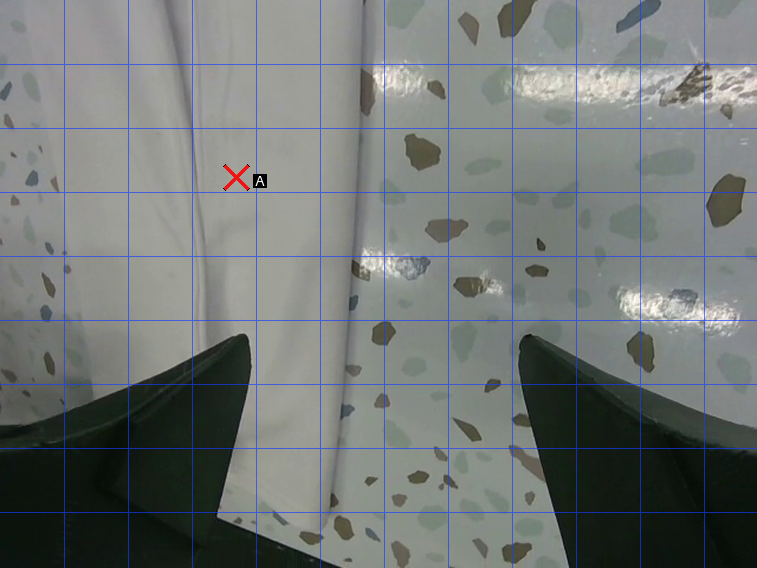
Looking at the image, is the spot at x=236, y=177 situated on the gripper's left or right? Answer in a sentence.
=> Relative to the end effector, the spot at x=236, y=177 falls on the left.
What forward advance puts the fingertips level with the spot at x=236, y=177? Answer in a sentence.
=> Depth-wise, along the approach, the spot at x=236, y=177 lies in front of the fingers by 13.4 cm.
